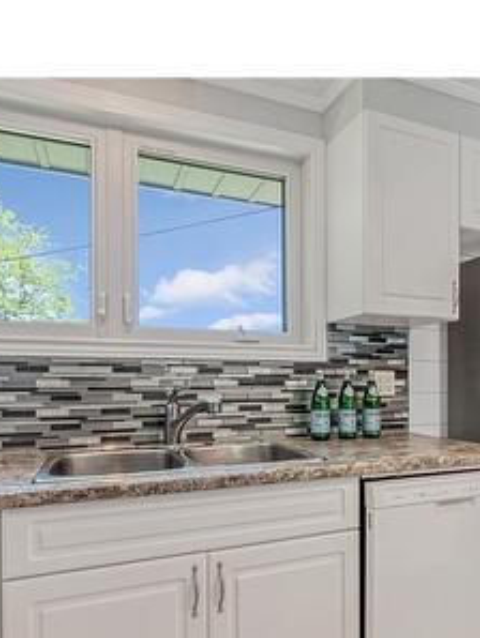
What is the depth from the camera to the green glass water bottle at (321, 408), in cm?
198.5
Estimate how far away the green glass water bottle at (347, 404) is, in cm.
200.6
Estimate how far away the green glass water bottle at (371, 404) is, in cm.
204.3
